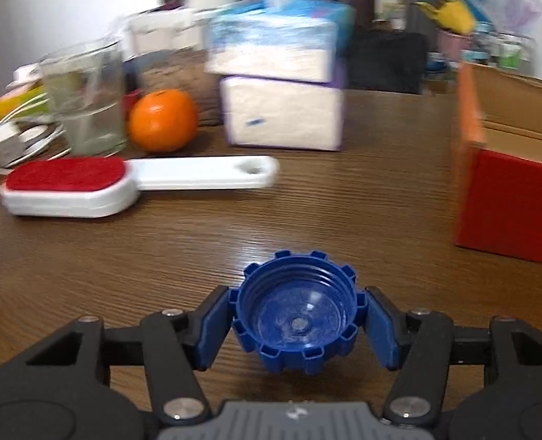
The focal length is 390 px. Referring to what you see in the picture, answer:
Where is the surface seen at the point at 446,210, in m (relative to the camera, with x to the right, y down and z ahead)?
(0.128, -0.006, 0.262)

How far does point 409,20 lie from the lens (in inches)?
100.43

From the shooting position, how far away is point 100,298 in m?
0.21

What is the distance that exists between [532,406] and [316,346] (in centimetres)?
7.9

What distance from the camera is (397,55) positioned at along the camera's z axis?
143.5 centimetres

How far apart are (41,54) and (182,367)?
360.9 cm

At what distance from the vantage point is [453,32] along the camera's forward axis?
211.9 cm

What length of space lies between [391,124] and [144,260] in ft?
0.94

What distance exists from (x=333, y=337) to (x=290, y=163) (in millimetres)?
218

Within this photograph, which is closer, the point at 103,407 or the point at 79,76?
the point at 103,407

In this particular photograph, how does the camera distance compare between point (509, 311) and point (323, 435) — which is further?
point (509, 311)

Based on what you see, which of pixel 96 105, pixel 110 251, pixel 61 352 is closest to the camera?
pixel 61 352

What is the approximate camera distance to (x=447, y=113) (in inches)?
16.28

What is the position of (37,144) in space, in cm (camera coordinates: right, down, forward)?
(-27.0, -8.2, 38.0)

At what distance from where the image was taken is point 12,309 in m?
0.20

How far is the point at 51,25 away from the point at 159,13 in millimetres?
3125

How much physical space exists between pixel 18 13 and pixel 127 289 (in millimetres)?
3638

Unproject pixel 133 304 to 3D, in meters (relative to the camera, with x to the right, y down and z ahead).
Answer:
(-0.078, 0.048, 0.207)

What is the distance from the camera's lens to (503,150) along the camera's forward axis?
0.33 m

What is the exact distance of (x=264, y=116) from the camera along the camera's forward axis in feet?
1.08

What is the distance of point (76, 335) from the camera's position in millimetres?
87

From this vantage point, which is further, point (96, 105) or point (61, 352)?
point (96, 105)

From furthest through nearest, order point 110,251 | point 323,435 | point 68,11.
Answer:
point 68,11 → point 110,251 → point 323,435
